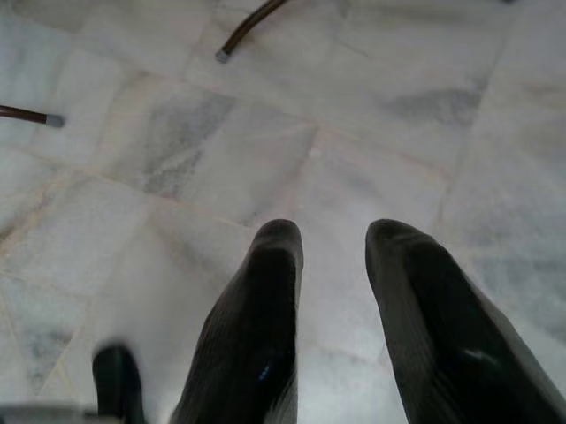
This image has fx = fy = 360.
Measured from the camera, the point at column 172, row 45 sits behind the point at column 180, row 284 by 15 cm.
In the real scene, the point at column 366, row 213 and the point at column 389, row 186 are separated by 7 cm, point to point.
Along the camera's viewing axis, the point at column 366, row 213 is 68 cm out.
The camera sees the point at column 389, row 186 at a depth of 69 cm.
